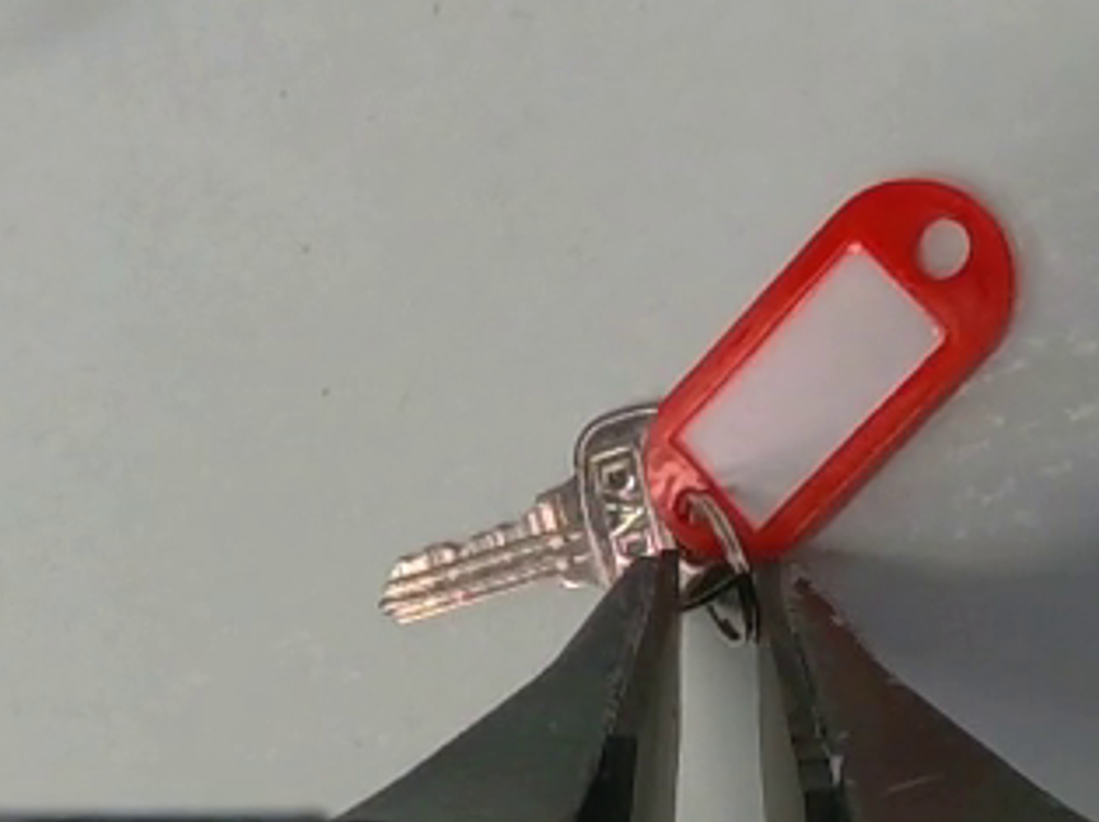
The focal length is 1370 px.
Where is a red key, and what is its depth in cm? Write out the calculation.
Location: (897, 299)
Edge pixels: (672, 531), (986, 207)
Apparent size = sqrt((986 - 672)**2 + (531 - 207)**2) = 451 px
Physical size ~ 5.0 cm
Distance = focal length * physical size / apparent size = 1370 * 5.0 / 451 = 15.2 cm
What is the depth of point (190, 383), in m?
0.190
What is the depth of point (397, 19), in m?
0.173
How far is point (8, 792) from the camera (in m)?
0.212
